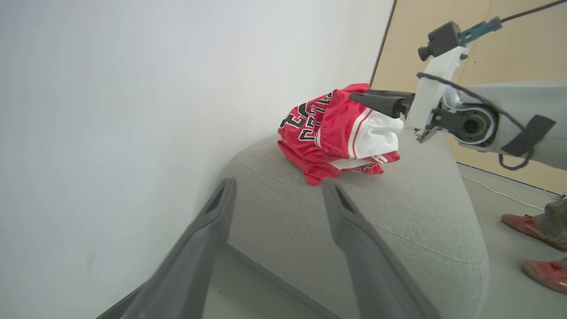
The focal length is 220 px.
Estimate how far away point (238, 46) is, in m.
0.468
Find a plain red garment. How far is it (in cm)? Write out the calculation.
Position in the image: (320, 131)
Edges: (284, 153), (386, 122)
Size in the image = sqrt((386 - 284)^2 + (153 - 122)^2) = 107 px
Actual size ≈ 19.5 cm
Depth = focal length * actual size / size in the image = 220 * 19.5 / 107 = 40.1 cm
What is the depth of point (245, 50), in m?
0.493
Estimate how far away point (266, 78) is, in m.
0.593
